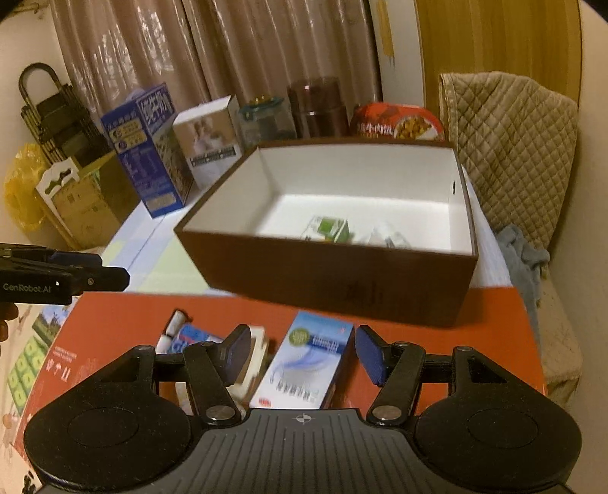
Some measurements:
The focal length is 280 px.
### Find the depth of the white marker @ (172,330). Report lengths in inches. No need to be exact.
~14 in

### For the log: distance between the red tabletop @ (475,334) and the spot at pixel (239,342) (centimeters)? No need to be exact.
~28 cm

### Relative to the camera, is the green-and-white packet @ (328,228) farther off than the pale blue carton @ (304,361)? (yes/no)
yes

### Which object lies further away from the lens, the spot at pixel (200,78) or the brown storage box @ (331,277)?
the spot at pixel (200,78)

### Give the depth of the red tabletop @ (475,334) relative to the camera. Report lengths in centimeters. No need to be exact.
~28 cm

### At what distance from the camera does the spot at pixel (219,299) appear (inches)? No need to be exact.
~16 in

